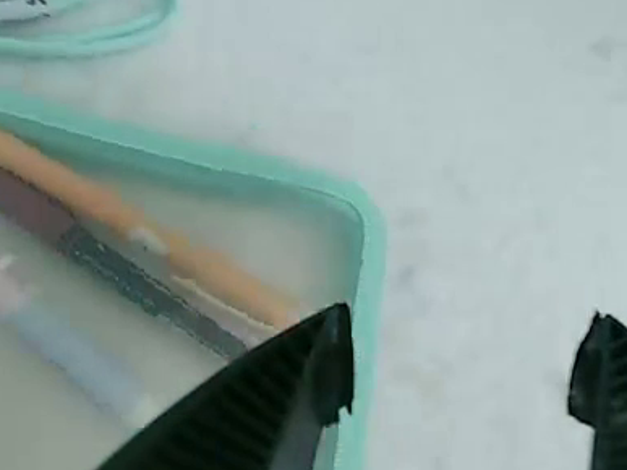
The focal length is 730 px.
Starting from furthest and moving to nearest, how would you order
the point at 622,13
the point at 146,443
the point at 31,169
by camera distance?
the point at 622,13 > the point at 31,169 > the point at 146,443

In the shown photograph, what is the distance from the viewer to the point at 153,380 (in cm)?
23.7

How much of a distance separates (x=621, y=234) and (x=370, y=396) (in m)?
0.126

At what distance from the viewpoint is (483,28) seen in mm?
312

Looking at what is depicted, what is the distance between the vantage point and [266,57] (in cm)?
28.8

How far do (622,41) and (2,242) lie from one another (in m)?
0.270

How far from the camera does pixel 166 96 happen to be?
275 millimetres

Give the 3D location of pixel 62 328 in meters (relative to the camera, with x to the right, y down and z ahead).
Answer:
(-0.076, 0.028, 0.235)

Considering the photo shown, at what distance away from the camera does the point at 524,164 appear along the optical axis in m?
0.290

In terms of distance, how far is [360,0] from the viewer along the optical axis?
1.005ft

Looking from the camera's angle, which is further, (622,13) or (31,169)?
(622,13)

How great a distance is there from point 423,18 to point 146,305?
0.167m

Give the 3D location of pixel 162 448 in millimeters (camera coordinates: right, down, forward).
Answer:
(-19, 27, 97)

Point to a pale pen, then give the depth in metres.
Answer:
[13, 303], 0.234 metres

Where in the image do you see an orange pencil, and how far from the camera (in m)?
[125, 222], 0.244 m

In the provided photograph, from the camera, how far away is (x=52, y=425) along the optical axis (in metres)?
0.229

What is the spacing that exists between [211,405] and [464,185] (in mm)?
195

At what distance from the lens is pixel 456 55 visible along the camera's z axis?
30.4 cm

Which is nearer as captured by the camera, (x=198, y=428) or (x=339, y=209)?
(x=198, y=428)

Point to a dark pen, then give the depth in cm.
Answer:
(102, 255), 24.2 cm
